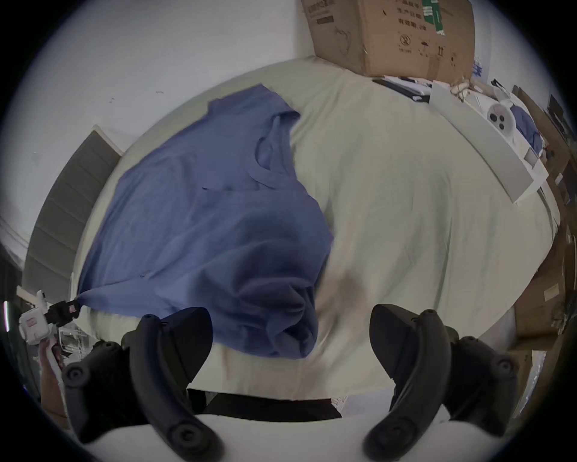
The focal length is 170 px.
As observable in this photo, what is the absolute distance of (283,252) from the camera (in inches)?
7.34

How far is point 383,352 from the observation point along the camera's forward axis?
88mm

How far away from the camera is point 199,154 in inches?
10.98

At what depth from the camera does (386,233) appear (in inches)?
5.52

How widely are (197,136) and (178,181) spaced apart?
156mm

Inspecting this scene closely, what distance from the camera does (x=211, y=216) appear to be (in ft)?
0.64

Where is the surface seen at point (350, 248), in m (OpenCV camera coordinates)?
(0.054, 0.015, 0.143)

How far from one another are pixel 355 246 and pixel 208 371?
0.638 ft

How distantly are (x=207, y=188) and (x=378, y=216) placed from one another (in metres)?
0.22

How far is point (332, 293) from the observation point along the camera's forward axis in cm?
13.0

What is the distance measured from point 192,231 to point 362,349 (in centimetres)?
21.7

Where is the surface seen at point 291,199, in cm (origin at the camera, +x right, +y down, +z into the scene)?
(0.3, -3.3, 17.6)

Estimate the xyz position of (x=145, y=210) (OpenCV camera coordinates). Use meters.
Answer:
(-0.281, -0.042, 0.257)

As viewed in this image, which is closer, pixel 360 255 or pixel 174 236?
pixel 360 255

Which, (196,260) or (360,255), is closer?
(360,255)

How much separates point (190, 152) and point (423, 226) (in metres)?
0.41

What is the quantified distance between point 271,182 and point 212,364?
212 mm

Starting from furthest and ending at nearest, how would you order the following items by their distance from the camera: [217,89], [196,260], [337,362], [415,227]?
[217,89] > [196,260] > [415,227] > [337,362]

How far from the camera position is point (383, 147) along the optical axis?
0.18 m

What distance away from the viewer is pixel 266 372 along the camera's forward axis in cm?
11.5

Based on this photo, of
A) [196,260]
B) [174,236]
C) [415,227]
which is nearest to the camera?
[415,227]

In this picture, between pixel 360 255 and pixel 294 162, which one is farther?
pixel 294 162

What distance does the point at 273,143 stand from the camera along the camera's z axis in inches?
9.07
